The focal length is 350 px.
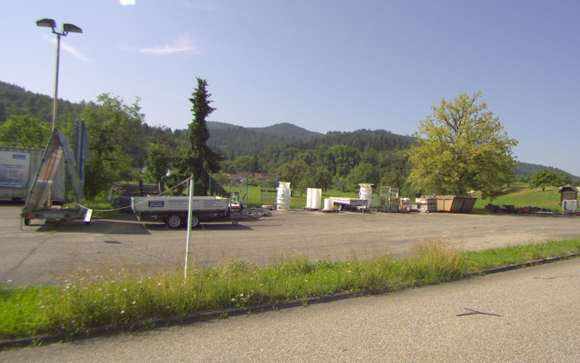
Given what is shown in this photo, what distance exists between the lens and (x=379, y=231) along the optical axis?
532 inches

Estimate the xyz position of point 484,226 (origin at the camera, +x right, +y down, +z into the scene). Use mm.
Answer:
(9562, 2122, 16657)

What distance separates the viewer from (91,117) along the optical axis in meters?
35.2

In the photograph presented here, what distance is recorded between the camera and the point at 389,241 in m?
11.2

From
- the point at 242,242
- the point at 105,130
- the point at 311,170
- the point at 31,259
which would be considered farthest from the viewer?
the point at 311,170

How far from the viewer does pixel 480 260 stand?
7666 millimetres

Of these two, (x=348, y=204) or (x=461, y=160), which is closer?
(x=348, y=204)

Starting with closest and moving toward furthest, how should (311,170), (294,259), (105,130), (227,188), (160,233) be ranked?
(294,259)
(160,233)
(227,188)
(105,130)
(311,170)

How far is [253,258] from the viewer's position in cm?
786

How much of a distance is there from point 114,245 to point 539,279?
9270 millimetres

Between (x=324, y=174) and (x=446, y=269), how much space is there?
1989 inches

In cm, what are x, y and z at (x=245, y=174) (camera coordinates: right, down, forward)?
(-268, -38, 2191)

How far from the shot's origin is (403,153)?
3276cm

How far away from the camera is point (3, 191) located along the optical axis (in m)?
18.5

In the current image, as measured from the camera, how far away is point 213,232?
1124cm

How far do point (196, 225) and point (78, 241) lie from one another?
447cm

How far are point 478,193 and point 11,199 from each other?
1465 inches

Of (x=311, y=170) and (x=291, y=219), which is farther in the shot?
(x=311, y=170)

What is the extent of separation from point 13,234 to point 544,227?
820 inches

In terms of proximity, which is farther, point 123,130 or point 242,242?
point 123,130

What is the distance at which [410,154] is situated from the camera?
37547 millimetres

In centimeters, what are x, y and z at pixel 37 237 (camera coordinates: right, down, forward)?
(-614, 133, 900)

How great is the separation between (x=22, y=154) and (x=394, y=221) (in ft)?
62.4
